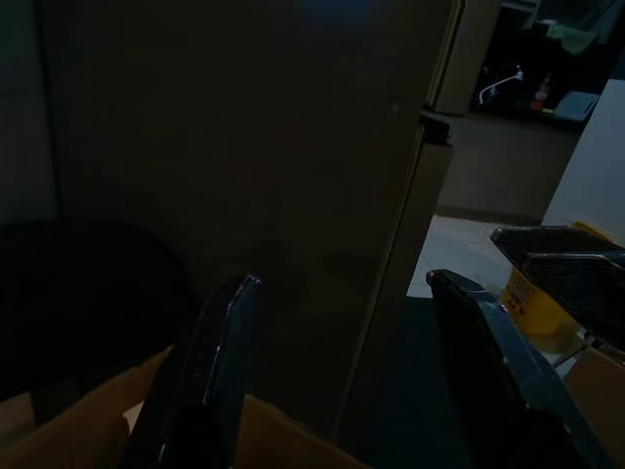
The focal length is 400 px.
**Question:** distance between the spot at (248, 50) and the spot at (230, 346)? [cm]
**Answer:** 45.5 cm.

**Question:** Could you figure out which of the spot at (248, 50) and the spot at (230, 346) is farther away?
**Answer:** The spot at (248, 50).

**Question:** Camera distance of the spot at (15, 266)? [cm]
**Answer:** 38.8 cm.

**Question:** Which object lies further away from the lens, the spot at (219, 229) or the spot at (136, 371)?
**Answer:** The spot at (219, 229).

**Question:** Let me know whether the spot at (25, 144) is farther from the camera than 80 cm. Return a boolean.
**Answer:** False

